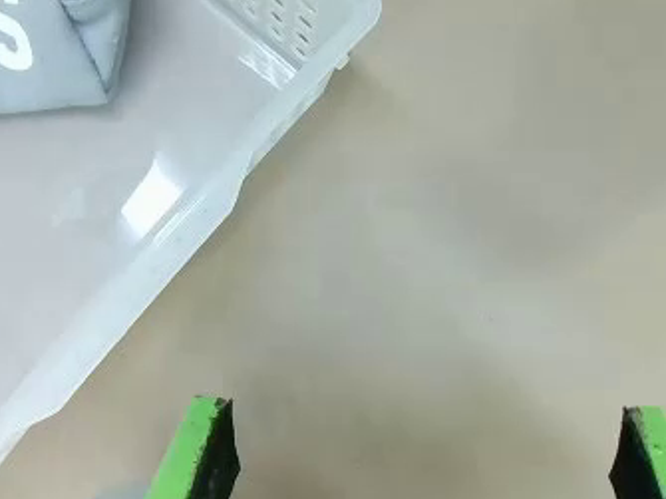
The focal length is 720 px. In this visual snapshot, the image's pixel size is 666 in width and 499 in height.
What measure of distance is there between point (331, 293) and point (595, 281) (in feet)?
0.30

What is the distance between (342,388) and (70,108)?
0.14 m

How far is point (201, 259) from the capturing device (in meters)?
0.25

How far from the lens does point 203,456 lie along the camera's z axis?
12.2cm

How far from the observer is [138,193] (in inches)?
9.57

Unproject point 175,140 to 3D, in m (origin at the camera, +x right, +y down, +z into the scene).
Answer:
(-0.054, -0.037, 0.243)

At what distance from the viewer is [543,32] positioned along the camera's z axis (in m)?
0.26

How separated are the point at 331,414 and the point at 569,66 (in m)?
0.15

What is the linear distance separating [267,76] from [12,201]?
100mm

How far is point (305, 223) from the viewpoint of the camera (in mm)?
248

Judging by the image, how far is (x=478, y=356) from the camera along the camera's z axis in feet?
0.79

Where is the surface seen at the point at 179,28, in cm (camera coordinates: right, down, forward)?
(-5.6, -7.9, 25.0)

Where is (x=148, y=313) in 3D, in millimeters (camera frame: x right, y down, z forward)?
(-65, 23, 250)

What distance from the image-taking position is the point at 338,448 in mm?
239

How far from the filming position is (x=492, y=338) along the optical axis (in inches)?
9.50

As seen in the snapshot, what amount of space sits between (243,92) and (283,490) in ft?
0.45

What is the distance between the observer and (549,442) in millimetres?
237

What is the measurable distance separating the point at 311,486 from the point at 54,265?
11.6 centimetres
